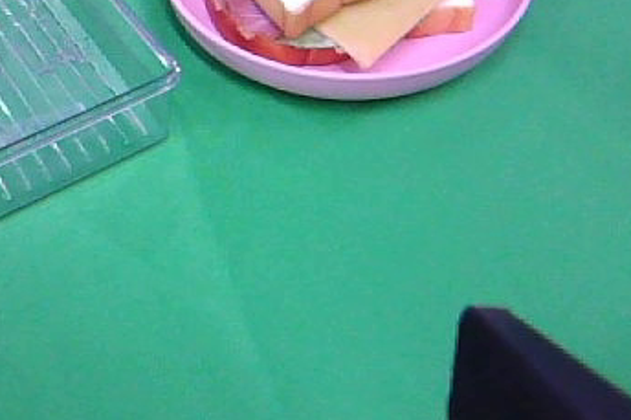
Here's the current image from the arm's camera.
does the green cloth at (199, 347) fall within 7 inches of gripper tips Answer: nope
